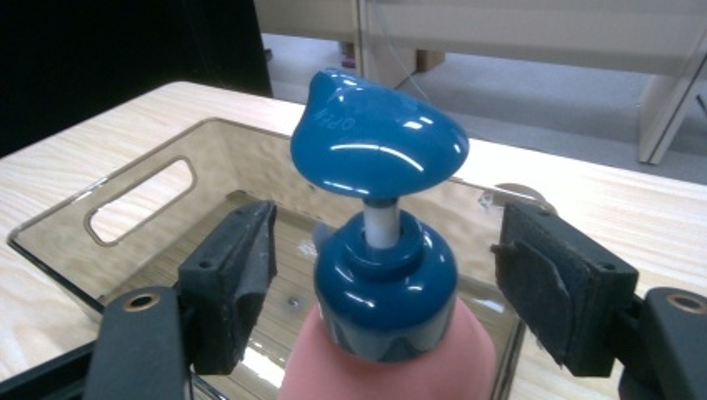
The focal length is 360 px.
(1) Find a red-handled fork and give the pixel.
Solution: Not in frame
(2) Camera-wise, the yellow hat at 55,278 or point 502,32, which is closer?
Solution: No yellow hat in view
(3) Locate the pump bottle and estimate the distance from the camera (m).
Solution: 379,275, 0.08 m
